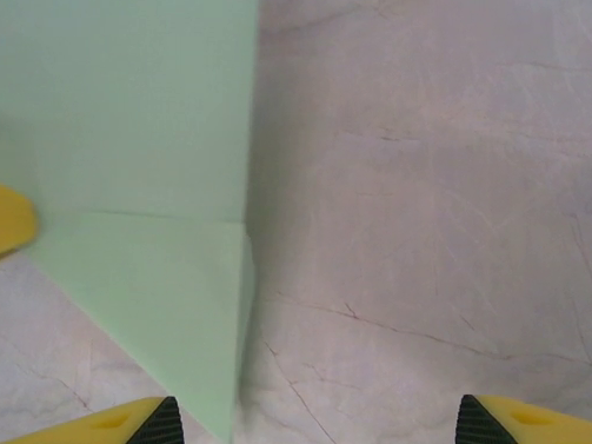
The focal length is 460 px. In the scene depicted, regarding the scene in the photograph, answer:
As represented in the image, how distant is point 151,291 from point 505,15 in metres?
0.189

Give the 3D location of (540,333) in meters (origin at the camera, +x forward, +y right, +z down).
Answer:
(0.162, 0.089, 0.040)

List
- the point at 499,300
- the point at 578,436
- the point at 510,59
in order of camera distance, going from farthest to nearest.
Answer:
the point at 510,59 → the point at 499,300 → the point at 578,436

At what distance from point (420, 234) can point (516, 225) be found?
37mm

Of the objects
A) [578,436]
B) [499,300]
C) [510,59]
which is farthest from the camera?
[510,59]

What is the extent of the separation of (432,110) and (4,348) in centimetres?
26.7

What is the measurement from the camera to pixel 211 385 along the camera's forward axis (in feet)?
0.593

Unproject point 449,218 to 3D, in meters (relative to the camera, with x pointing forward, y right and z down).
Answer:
(0.187, 0.062, -0.001)

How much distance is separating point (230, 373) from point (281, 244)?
63 millimetres

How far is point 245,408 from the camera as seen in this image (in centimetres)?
19.8

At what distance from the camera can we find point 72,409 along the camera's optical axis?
0.773ft

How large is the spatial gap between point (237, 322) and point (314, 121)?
0.341 ft

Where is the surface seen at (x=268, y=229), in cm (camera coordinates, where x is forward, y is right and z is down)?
(22.0, -1.3, 0.4)

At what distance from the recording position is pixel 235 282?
0.181 metres

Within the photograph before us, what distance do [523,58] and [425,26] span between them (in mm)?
48

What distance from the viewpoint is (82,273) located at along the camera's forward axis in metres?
0.174

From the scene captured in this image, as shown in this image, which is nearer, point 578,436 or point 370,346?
point 578,436

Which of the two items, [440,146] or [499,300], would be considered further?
[440,146]

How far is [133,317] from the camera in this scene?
17.8 centimetres

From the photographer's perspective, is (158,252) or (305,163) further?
(305,163)

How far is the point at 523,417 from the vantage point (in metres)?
0.076

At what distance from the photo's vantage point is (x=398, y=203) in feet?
0.648

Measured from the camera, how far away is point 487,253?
0.177m
